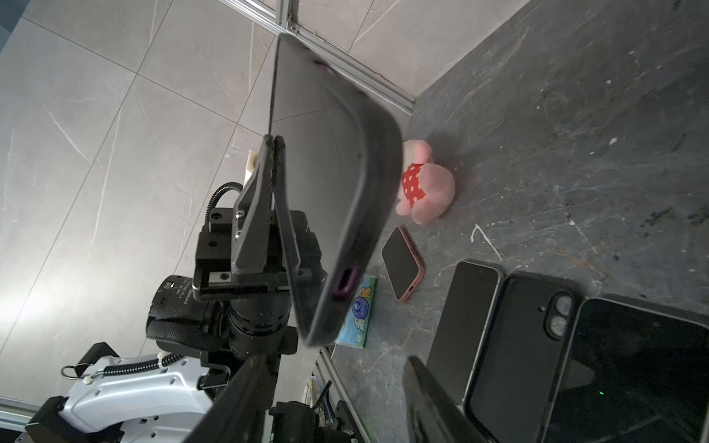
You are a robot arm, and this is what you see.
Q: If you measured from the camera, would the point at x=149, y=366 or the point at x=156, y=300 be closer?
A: the point at x=156, y=300
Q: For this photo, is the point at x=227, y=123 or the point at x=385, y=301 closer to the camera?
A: the point at x=385, y=301
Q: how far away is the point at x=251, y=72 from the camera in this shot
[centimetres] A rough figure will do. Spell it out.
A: sixty-nine centimetres
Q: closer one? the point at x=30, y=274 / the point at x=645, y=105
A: the point at x=645, y=105
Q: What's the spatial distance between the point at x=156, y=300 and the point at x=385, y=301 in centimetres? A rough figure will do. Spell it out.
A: thirty-nine centimetres
